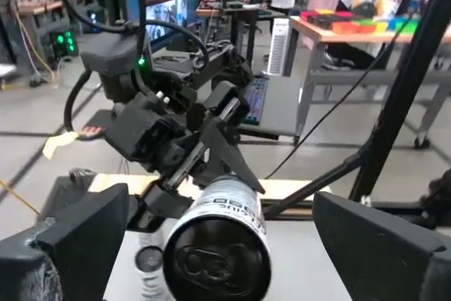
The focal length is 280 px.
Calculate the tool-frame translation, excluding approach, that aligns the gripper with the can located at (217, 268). Move 0.001 metres left and 0.043 metres down.
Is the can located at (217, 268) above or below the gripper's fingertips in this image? The can located at (217, 268) appears below the gripper's fingertips in the image.
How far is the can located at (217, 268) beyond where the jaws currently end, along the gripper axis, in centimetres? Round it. 1 centimetre ahead.
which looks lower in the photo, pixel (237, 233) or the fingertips Pixel (237, 233) is lower in the photo.
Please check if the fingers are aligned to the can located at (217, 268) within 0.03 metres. No.
